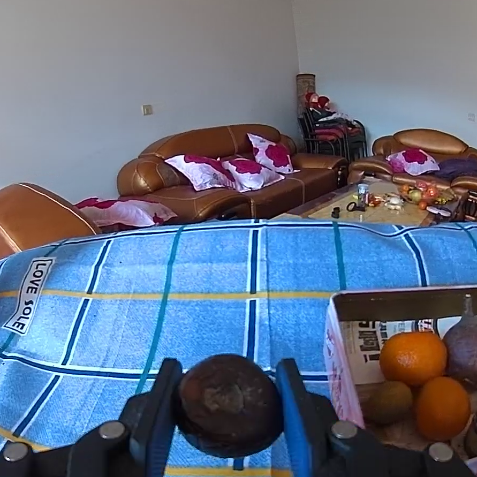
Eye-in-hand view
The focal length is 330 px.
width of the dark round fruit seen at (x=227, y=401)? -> Just about 35 mm.
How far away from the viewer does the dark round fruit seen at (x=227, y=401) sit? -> 98 mm.
